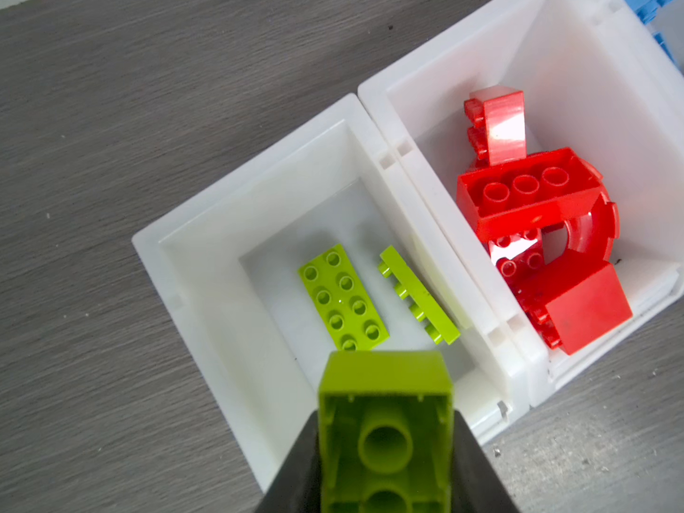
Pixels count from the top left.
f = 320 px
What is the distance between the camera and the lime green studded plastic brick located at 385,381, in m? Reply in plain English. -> The lime green studded plastic brick located at 385,381 is at a depth of 0.074 meters.
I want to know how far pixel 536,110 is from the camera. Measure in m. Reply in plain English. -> Looking through the camera, pixel 536,110 is about 0.192 meters away.
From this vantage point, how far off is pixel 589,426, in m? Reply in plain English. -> Pixel 589,426 has a depth from the camera of 0.191 meters.
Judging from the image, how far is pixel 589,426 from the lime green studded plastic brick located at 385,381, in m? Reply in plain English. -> Pixel 589,426 and the lime green studded plastic brick located at 385,381 are 0.207 meters apart.
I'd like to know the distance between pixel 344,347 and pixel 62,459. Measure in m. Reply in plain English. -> The 3D distance between pixel 344,347 and pixel 62,459 comes to 0.202 meters.
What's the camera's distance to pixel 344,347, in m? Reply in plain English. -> From the viewpoint of this photo, pixel 344,347 is 0.195 meters away.
